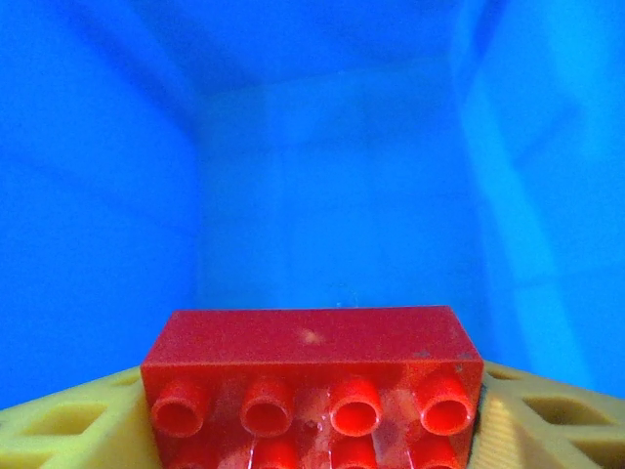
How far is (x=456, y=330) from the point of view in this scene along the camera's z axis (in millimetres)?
76

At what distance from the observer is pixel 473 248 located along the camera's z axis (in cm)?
17.4

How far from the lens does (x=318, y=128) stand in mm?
198

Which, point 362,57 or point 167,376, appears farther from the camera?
point 362,57

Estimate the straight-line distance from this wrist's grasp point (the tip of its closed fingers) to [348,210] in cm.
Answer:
10.7

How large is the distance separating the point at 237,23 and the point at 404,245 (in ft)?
0.43

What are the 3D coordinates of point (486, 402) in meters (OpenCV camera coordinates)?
(0.034, 0.032, 0.073)

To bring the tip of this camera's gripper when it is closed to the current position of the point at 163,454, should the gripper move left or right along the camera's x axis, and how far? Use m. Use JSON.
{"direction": "left", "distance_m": 0.031}

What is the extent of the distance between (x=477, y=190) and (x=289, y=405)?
0.484 ft

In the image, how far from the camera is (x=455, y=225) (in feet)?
0.58

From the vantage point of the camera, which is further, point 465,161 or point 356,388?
point 465,161

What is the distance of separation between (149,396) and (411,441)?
51 mm

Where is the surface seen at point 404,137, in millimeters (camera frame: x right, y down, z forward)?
(48, -49, 190)

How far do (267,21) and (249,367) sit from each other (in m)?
0.17

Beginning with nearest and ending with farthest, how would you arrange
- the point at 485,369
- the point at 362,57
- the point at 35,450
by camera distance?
the point at 35,450
the point at 485,369
the point at 362,57

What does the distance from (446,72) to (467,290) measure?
11.0 cm

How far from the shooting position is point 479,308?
16.8 cm

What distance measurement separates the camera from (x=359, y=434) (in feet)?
0.23

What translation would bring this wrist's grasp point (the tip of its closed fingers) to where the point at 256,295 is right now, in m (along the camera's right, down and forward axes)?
(-0.026, -0.006, 0.092)

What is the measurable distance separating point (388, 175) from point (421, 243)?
37mm

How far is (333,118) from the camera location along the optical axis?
198 mm

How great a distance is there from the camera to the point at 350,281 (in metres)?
0.18

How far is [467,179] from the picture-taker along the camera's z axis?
0.18 m

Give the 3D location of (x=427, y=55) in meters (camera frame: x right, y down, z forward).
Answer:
(0.061, -0.092, 0.195)

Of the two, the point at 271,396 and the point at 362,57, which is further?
the point at 362,57

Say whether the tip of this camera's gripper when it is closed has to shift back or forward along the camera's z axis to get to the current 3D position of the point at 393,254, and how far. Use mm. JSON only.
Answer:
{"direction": "forward", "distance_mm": 85}

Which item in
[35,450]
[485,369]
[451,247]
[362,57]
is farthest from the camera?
[362,57]
